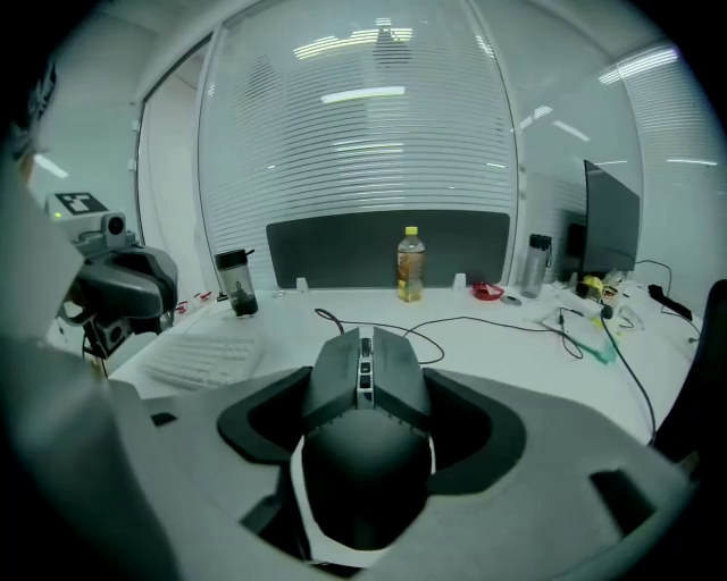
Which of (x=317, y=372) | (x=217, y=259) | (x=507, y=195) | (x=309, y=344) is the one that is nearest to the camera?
(x=317, y=372)

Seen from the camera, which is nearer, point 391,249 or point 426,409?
point 426,409

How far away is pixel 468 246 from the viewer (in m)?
0.48

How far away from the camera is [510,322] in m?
0.34

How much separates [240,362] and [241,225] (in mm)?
567

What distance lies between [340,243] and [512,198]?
61.0 centimetres

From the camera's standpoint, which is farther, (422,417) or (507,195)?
(507,195)

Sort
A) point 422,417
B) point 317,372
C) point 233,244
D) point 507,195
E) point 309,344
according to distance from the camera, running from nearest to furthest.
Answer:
point 422,417, point 317,372, point 309,344, point 507,195, point 233,244

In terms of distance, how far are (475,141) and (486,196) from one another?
188 millimetres

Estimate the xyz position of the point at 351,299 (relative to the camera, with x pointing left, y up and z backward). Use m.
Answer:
(0.040, -0.042, -0.524)

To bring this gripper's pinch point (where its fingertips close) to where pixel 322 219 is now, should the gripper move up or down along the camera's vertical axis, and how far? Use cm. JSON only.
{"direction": "up", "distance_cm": 25.6}

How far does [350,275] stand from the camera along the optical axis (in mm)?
560

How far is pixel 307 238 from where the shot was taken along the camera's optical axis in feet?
1.73

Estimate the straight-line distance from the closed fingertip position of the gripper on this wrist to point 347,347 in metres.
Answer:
0.01

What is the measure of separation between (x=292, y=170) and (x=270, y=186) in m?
0.10

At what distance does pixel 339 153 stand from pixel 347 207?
17.8 cm

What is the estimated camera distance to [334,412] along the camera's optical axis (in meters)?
0.07

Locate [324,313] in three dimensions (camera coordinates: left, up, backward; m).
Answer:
(0.109, -0.077, -0.452)

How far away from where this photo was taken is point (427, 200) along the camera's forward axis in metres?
0.49

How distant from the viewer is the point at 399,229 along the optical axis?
48.9cm

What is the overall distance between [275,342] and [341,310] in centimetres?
18.8

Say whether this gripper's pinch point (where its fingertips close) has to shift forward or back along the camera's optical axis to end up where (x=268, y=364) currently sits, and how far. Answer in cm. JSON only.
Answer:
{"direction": "forward", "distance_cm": 17.5}

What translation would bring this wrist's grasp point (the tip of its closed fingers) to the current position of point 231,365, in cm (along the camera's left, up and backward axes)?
(23.2, -9.2, -13.7)

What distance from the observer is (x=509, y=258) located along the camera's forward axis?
49.8cm

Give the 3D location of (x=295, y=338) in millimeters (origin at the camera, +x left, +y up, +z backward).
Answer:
(153, -119, -356)

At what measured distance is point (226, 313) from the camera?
0.47 m

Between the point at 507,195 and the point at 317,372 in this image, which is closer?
the point at 317,372
